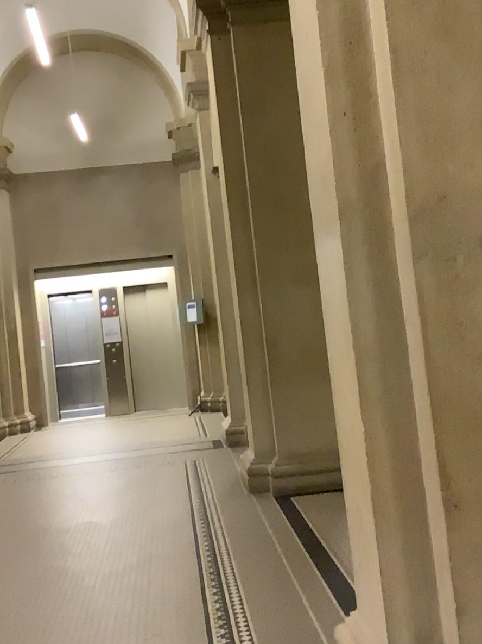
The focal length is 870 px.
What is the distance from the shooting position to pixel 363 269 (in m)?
3.04

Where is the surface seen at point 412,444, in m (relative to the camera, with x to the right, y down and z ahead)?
(0.58, 0.41, 2.96)

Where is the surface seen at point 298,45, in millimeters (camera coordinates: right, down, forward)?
(213, -1009, 3123)

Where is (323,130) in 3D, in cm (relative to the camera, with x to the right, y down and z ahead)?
(29, -67, 303)

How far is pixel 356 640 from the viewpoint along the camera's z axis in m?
3.31

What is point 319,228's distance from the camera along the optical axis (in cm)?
313

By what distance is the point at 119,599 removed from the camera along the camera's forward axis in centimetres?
476

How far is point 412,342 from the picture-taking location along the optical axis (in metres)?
2.90

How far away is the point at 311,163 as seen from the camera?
3102mm

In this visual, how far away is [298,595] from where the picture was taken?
4.58m

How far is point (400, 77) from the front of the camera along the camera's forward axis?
2.82 metres

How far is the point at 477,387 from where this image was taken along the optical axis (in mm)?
2840
